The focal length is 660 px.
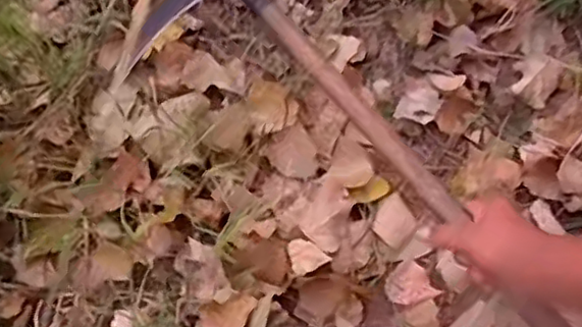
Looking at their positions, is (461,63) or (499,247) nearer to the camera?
(499,247)

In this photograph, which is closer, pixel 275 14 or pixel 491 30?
pixel 275 14

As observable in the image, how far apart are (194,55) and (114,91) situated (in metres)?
0.127

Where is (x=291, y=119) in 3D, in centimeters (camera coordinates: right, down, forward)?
(-0.1, -5.9, 90.8)

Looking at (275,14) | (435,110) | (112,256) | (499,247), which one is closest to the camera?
(499,247)

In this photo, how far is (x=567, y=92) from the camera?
93.9 cm

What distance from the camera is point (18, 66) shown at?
0.938 meters

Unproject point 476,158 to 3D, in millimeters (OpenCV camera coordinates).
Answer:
(244, -6, 894)

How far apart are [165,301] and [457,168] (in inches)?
16.48

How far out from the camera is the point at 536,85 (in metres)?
0.941

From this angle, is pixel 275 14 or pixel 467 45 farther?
pixel 467 45

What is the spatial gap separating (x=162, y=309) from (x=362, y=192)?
0.968 feet

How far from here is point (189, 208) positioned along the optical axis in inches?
33.21

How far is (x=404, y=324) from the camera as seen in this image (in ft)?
2.659

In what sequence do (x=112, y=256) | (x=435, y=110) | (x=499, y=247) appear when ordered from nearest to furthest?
(x=499, y=247) < (x=112, y=256) < (x=435, y=110)

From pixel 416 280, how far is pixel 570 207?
0.214 m

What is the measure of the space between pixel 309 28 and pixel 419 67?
0.169 meters

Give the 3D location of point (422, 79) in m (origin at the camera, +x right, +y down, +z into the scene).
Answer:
(0.185, -0.117, 0.959)

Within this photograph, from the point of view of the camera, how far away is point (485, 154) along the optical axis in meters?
0.896

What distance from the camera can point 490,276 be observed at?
590mm

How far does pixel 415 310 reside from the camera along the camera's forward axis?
0.811 metres

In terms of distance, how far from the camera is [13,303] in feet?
2.667

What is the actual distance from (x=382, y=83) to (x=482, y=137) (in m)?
0.163
